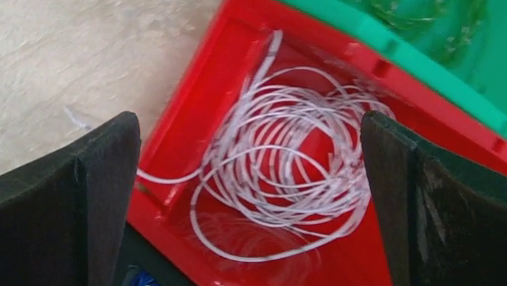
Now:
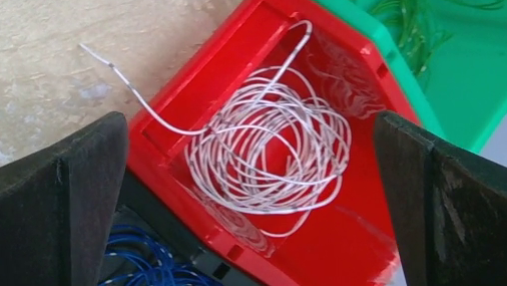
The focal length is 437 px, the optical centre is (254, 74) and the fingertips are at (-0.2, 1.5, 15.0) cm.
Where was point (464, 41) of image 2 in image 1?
out of view
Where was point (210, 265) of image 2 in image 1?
out of view
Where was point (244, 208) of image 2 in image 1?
[288, 220]
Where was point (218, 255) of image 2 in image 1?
out of view
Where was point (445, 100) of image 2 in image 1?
out of view
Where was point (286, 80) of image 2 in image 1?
[297, 82]
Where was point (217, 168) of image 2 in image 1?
[245, 187]
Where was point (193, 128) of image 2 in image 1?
[187, 172]
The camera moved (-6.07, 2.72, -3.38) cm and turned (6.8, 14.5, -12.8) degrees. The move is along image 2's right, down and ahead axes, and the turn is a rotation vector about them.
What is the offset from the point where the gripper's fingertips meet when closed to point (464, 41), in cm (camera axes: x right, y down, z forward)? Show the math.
Same point in image 1: out of view, so can't triangulate
Depth ~ 32.7 cm
Right of the camera = (x - centre x) * depth / focal length = (464 - 254) * 32.7 / 437 = 15.7 cm
Down from the camera = (y - centre y) * depth / focal length = (41 - 74) * 32.7 / 437 = -2.5 cm
From the fingertips = (right, down, depth) - fingertips = (15.7, -2.5, 32.7) - (-0.2, 1.5, 15.0) = (15.9, -4.0, 17.7) cm
Would the fingertips close on that exact spot? no
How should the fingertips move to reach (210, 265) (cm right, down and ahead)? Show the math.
Same point in image 1: out of view, so can't triangulate
Depth ~ 18.9 cm
Right of the camera = (x - centre x) * depth / focal length = (210 - 254) * 18.9 / 437 = -1.9 cm
Down from the camera = (y - centre y) * depth / focal length = (265 - 74) * 18.9 / 437 = 8.3 cm
From the fingertips = (right, down, depth) - fingertips = (-1.9, 8.3, 18.9) - (-0.2, 1.5, 15.0) = (-1.7, 6.8, 3.9) cm
Would the fingertips close on that exact spot? no
